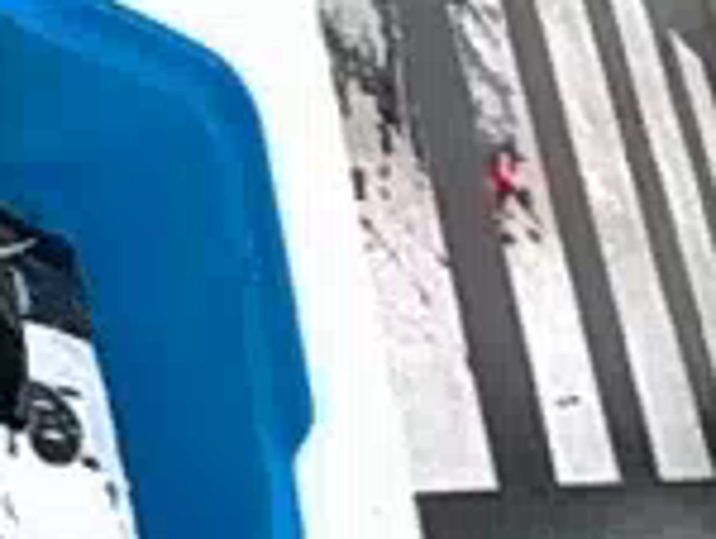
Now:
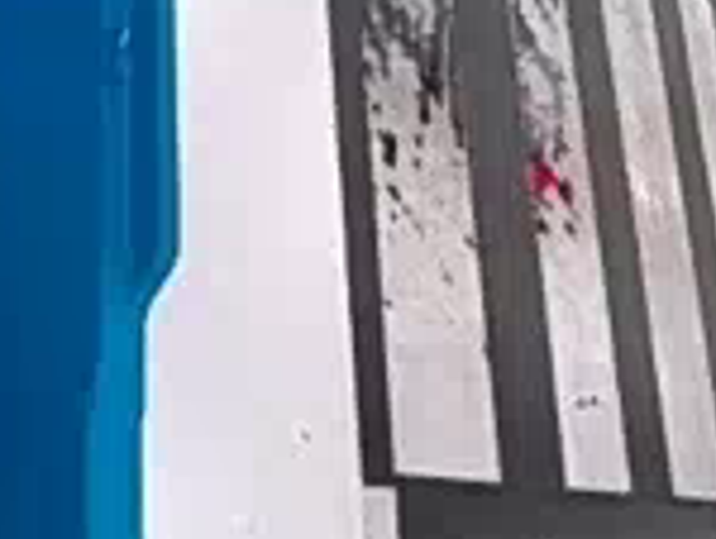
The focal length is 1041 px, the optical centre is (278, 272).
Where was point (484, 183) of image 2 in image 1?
[449, 203]
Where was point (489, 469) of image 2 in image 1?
[484, 476]
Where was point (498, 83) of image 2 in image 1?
[452, 105]
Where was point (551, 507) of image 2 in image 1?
[546, 505]
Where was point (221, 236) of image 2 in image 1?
hidden
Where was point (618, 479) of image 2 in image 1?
[605, 469]
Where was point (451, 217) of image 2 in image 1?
[421, 239]
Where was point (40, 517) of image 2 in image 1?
out of view
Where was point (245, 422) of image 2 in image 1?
[331, 507]
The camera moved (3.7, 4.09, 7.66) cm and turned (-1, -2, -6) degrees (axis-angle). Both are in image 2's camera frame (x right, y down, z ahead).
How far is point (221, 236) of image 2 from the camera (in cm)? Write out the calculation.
Match in image 1: hidden, so can't triangulate
Depth by eye ≈ 35.8 cm
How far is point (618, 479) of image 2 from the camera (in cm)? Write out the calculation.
Match in image 1: (605, 469)
Lens distortion: small
With the camera's turn undone = (605, 469) rotated by (1, 2, 6) degrees = (622, 488)
Parallax in y = 488 − 479 = 9 px, too small to triangulate
Depth by eye ≈ 255.5 cm
